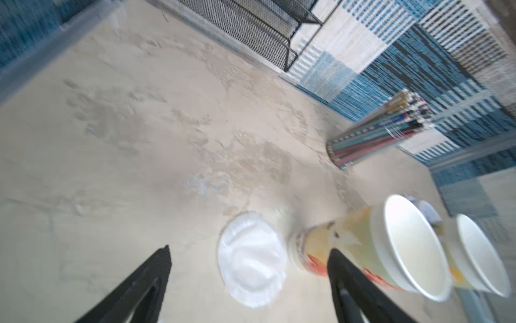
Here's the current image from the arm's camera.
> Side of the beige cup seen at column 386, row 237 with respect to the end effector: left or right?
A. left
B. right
B
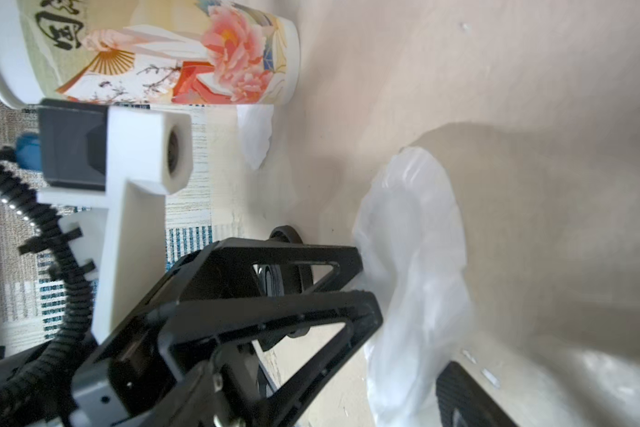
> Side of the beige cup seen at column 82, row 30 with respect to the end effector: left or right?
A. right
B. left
B
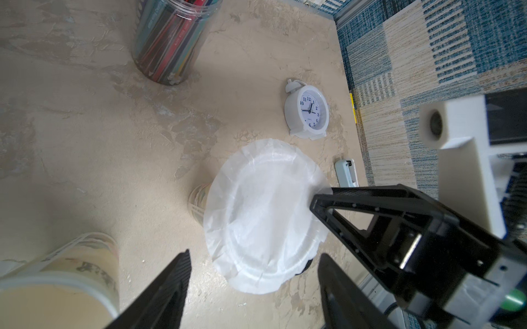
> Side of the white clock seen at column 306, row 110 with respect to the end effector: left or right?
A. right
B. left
A
